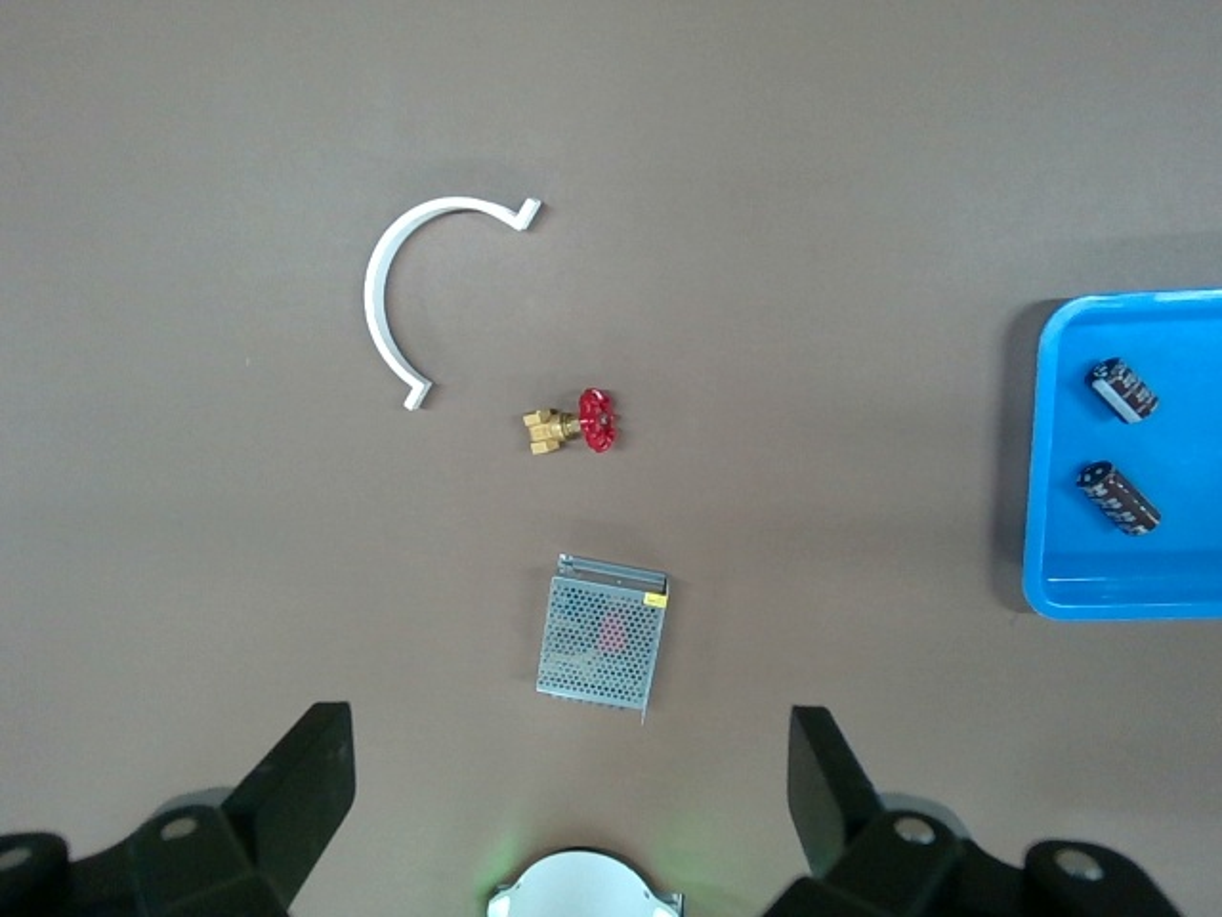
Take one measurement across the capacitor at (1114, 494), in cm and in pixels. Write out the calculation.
True size ≈ 7.1 cm
Edge pixels: (1086, 466), (1151, 530)
Size in the image = √((1151 − 1086)² + (530 − 466)²) = 91 px
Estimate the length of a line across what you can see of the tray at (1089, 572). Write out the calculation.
True size ≈ 26.2 cm
Edge pixels: (1122, 295), (1122, 618)
Size in the image = 618 − 295 = 323 px
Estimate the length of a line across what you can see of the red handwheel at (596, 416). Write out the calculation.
True size ≈ 5.0 cm
Edge pixels: (594, 388), (600, 451)
Size in the image = √((600 − 594)² + (451 − 388)²) = 63 px
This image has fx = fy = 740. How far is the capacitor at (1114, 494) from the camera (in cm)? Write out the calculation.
Depth = focal length × true size ÷ size in the image = 740 × 7.1 ÷ 91 = 57.7 cm
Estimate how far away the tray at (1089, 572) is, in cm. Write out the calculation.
Depth = focal length × true size ÷ size in the image = 740 × 26.2 ÷ 323 = 60.0 cm
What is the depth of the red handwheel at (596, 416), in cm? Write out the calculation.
Depth = focal length × true size ÷ size in the image = 740 × 5.0 ÷ 63 = 58.7 cm
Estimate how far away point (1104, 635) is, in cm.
64.0
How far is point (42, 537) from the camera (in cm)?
69.1
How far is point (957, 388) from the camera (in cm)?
60.4
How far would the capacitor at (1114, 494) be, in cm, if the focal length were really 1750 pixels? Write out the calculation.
Depth = focal length × true size ÷ size in the image = 1750 × 7.1 ÷ 91 = 136.5 cm
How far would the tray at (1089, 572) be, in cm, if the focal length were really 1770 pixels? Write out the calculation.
Depth = focal length × true size ÷ size in the image = 1770 × 26.2 ÷ 323 = 143.6 cm
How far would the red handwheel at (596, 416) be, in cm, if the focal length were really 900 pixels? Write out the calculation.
Depth = focal length × true size ÷ size in the image = 900 × 5.0 ÷ 63 = 71.4 cm
